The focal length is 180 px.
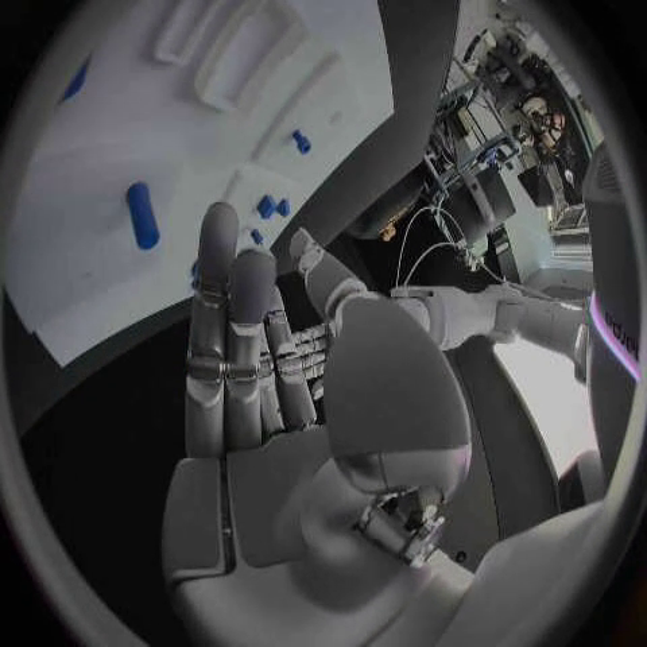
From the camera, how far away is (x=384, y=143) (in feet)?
0.88

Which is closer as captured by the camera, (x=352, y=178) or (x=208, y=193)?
(x=208, y=193)

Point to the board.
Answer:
[135, 123]

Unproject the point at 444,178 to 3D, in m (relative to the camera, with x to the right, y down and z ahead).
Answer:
(0.785, -0.722, 0.834)

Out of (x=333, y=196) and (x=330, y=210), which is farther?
(x=330, y=210)

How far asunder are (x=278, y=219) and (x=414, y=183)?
1.29 m

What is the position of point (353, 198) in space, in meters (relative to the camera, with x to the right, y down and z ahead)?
(0.099, -0.276, 0.454)

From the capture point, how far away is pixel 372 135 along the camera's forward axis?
22.5 cm

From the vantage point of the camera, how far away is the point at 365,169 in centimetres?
32.9

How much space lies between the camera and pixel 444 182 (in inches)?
35.50

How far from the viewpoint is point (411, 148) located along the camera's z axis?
347 millimetres

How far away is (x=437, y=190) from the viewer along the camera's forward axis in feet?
3.06

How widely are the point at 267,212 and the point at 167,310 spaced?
223 millimetres

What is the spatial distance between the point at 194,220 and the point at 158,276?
0.08m

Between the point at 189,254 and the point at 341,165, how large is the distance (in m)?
0.26

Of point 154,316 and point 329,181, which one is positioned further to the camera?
point 329,181

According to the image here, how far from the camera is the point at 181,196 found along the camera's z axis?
117 millimetres

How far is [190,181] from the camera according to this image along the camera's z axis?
0.11m

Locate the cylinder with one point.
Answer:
(142, 214)
